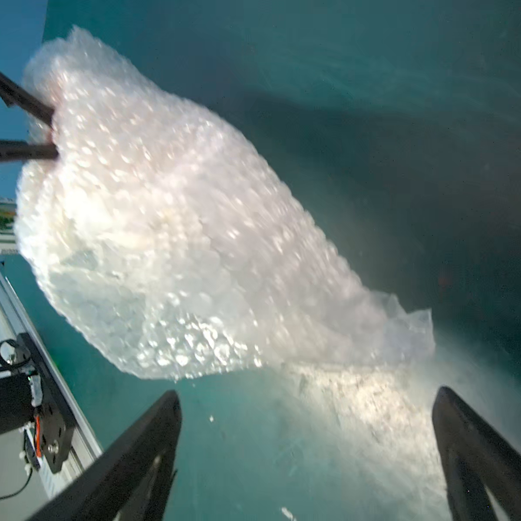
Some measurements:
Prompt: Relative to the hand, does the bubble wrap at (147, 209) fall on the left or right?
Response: Left

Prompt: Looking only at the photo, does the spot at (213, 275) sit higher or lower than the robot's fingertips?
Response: Higher

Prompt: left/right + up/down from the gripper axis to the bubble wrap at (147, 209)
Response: 69 mm left, 45 mm up

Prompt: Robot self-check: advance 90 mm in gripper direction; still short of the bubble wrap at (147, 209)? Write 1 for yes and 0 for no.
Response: 0

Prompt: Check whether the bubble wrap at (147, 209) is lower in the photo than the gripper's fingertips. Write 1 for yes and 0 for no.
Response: 0

